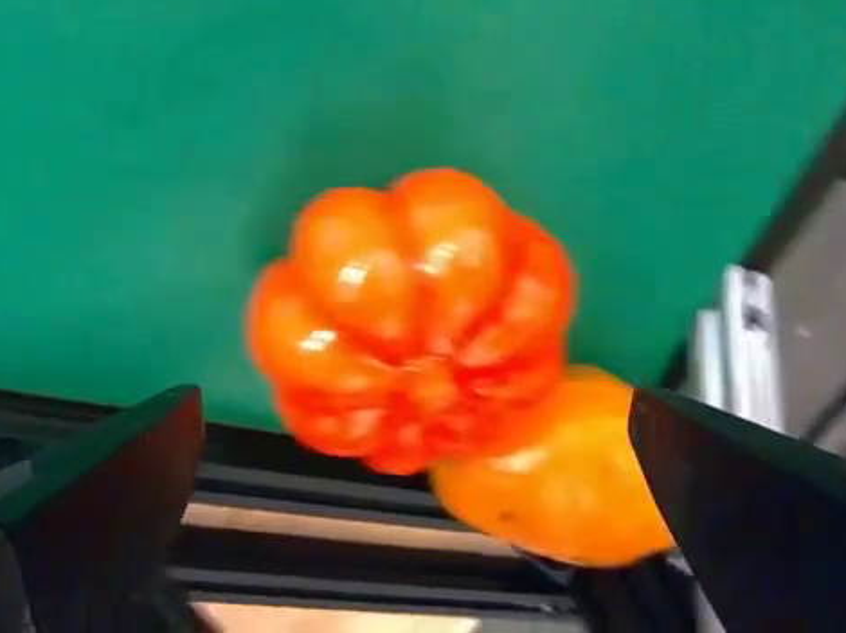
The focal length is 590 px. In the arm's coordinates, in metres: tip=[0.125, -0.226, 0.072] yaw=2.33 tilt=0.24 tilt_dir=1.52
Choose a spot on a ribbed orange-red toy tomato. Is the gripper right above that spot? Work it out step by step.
Ribbed orange-red toy tomato: pixel (411, 319)
Spot straight below the gripper: (392, 331)
Error right in the picture ≈ 0.003 m
Error up in the picture ≈ 0.002 m
Picture right, in the arm's axes = (cos(yaw), sin(yaw)) = (cos(2.33), sin(2.33)) = (-0.688, 0.725)
Picture up, in the arm's axes = (-sin(yaw), cos(yaw)) = (-0.725, -0.688)
Move = error right × picture right + error up × picture up = 0.003 × (-0.688, 0.725) + 0.002 × (-0.725, -0.688) = (-0.004, 0.001) m
New position = tip + move = (0.125, -0.226) + (-0.004, 0.001) = (0.121, -0.225) m
Length of the move = √((-0.004)² + 0.001²) = 0.004 m
Lined up (within 0.02 m)? 0.004 < 0.02, so yes
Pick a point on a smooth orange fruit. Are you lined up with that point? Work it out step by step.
Smooth orange fruit: pixel (557, 481)
Spot straight below the gripper: (392, 331)
Error right in the picture ≈ 0.053 m
Error up in the picture ≈ -0.064 m
Picture right, in the arm's axes = (cos(yaw), sin(yaw)) = (cos(2.33), sin(2.33)) = (-0.688, 0.725)
Picture up, in the arm's axes = (-sin(yaw), cos(yaw)) = (-0.725, -0.688)
Move = error right × picture right + error up × picture up = 0.053 × (-0.688, 0.725) + (-0.064) × (-0.725, -0.688) = (0.010, 0.082) m
New position = tip + move = (0.125, -0.226) + (0.010, 0.082) = (0.135, -0.144) m
Length of the move = √(0.010² + 0.082²) = 0.083 m
Lined up (within 0.02 m)? 0.083 ≥ 0.02, so no
